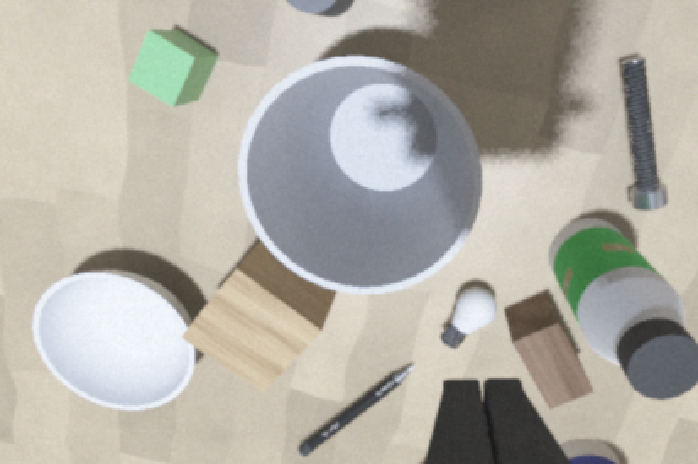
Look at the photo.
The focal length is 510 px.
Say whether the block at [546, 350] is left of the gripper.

Nope

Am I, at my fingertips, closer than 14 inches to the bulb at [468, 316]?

Yep

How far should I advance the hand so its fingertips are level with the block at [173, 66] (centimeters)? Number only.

16.2

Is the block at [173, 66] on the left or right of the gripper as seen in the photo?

left

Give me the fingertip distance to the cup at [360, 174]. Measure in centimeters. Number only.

19.6

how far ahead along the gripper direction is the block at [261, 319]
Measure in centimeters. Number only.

14.5

